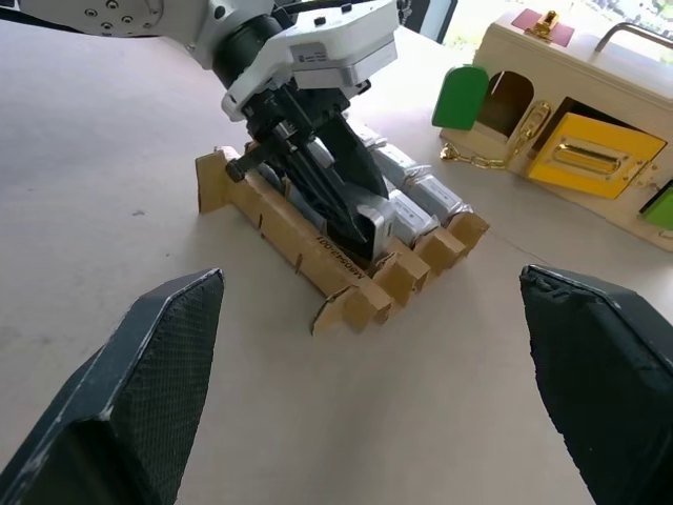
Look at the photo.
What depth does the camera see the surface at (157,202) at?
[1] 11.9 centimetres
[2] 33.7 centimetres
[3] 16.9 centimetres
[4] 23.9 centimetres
2
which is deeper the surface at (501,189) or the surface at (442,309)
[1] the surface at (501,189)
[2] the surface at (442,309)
1
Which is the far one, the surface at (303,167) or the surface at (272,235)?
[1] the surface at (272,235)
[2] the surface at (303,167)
1
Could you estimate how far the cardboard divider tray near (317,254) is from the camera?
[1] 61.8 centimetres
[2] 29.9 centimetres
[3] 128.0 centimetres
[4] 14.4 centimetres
2
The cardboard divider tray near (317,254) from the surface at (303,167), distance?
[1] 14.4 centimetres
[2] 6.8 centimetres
2
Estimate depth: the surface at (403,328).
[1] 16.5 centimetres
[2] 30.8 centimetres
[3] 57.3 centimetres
2
